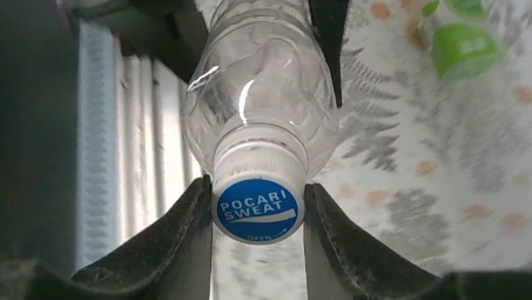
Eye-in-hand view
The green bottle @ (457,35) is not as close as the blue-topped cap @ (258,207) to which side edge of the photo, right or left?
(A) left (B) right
(A) left

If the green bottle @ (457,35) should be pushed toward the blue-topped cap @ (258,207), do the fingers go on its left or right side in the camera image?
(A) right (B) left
(A) right

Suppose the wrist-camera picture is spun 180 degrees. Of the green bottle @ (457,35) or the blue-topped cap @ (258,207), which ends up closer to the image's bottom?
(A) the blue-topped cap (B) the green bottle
(B) the green bottle

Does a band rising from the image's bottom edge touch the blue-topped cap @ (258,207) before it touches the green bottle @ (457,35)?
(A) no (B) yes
(B) yes

